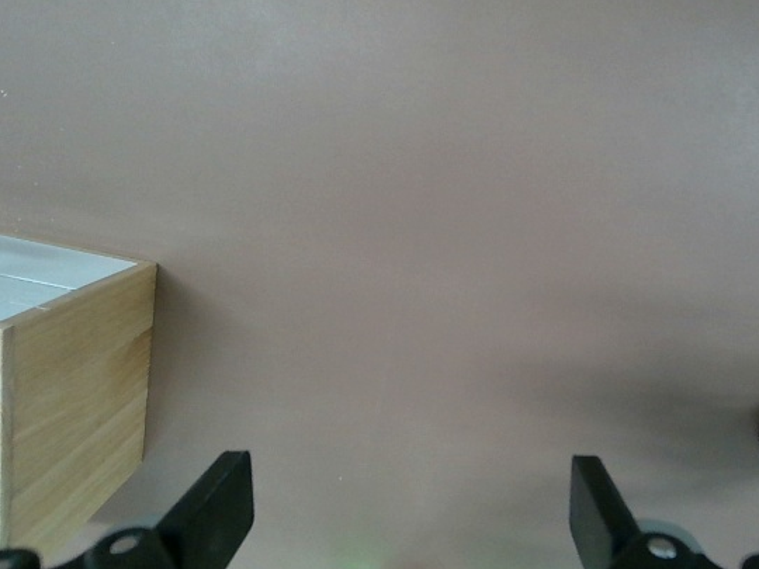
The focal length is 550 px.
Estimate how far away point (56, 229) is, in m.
0.578
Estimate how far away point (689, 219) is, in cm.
56.8
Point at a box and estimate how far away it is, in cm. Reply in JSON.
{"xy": [75, 308], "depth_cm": 46.1}
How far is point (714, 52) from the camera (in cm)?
52.7
